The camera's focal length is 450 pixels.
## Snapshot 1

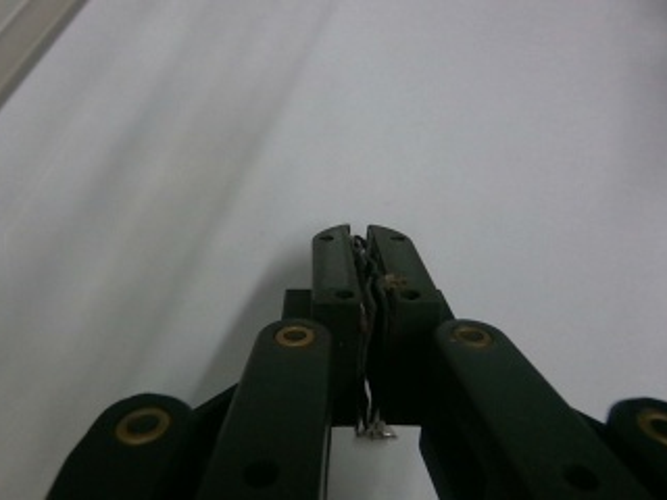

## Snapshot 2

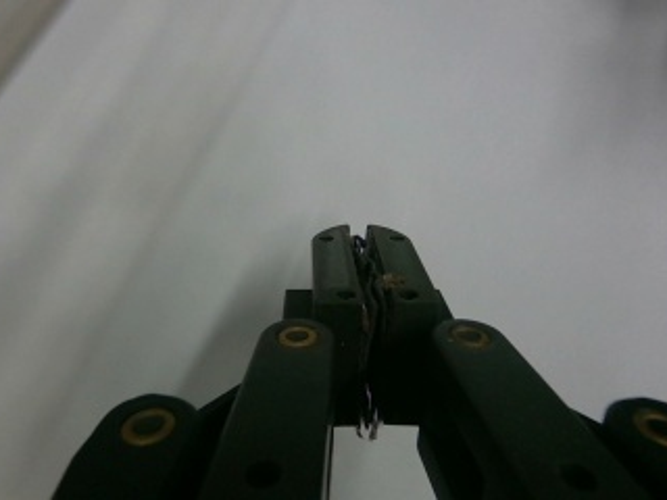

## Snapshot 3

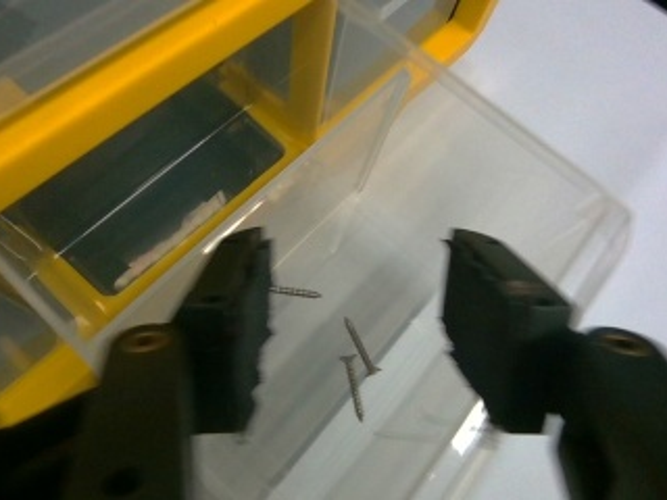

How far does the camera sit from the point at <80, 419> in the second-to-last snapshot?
10.9 cm

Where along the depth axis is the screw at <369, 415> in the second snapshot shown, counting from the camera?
8.6 cm

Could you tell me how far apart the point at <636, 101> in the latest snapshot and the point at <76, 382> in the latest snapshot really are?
33.6 cm

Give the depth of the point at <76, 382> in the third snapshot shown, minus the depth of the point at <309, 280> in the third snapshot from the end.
5.0 cm

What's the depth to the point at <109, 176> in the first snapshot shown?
11.2 cm

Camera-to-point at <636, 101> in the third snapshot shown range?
28.3 cm

